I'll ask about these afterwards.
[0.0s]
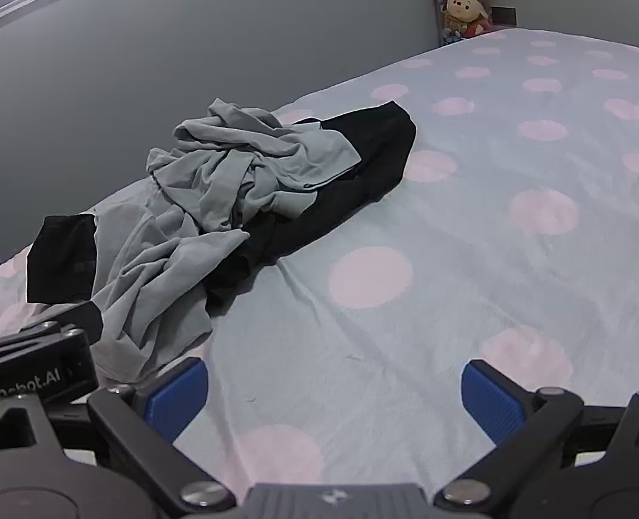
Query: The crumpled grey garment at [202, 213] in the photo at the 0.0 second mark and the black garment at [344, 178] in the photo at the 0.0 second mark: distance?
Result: 152 mm
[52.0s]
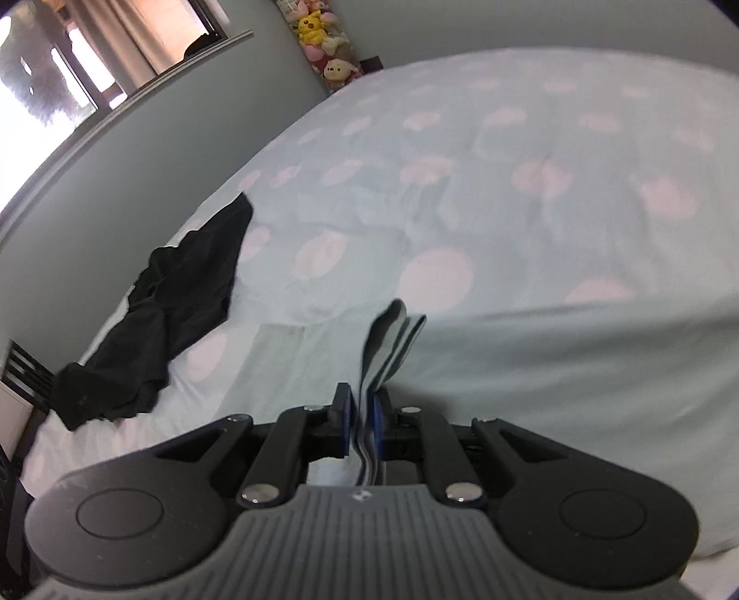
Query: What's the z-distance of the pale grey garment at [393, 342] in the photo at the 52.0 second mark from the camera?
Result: 149 mm
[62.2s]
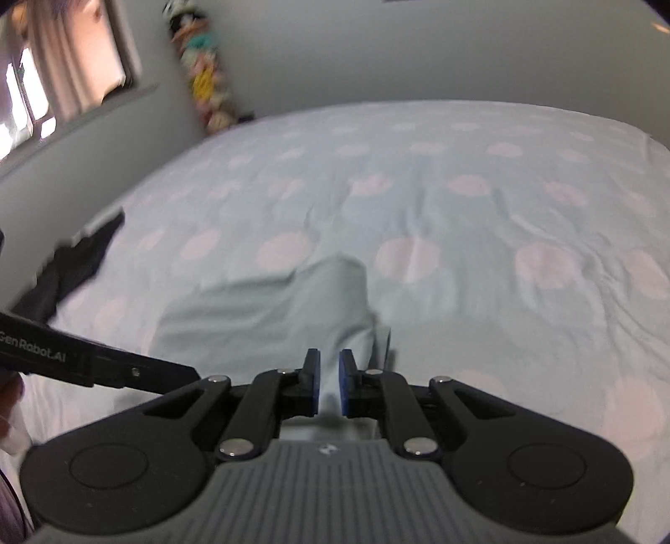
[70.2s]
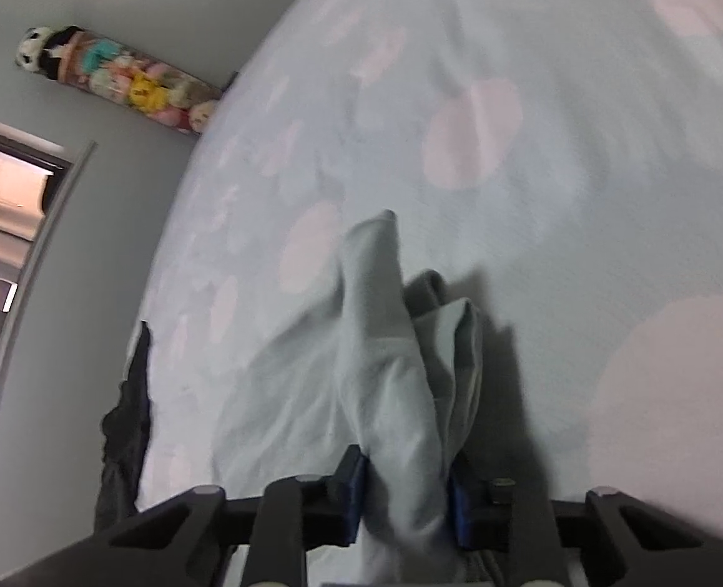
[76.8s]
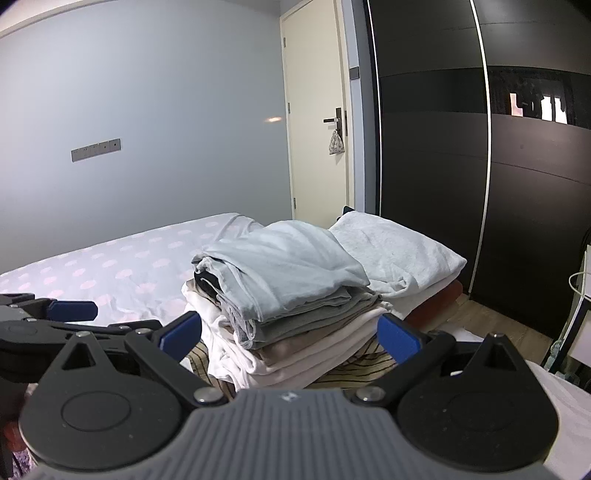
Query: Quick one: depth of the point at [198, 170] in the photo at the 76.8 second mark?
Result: 2191 mm
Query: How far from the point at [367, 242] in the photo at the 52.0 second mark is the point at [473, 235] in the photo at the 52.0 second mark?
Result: 114 mm
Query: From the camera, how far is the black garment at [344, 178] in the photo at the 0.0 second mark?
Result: 463 mm
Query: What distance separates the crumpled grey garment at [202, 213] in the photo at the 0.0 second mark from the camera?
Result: 418 mm
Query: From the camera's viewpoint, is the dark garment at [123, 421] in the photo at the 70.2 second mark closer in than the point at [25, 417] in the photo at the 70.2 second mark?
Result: yep
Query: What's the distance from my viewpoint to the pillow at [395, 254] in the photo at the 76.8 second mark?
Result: 531 mm
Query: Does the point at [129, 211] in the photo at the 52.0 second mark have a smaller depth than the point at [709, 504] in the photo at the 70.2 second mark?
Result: nope
